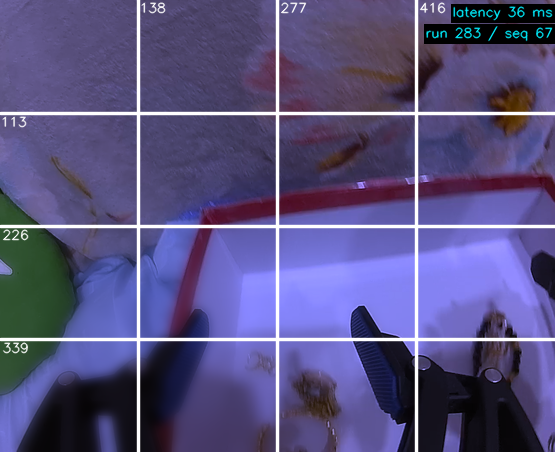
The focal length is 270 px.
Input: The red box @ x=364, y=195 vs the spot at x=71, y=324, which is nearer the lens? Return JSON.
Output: {"answer": "red box @ x=364, y=195"}
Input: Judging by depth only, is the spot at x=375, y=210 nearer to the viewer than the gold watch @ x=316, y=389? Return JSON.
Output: {"answer": false}
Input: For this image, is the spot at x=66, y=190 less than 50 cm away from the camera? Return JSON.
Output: {"answer": true}
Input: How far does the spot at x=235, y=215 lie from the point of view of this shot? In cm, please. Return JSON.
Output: {"answer_cm": 22}
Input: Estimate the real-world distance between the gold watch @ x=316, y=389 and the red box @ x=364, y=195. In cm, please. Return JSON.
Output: {"answer_cm": 15}
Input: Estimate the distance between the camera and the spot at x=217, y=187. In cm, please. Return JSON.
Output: {"answer_cm": 28}
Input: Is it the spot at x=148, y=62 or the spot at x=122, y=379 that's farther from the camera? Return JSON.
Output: {"answer": "spot at x=148, y=62"}
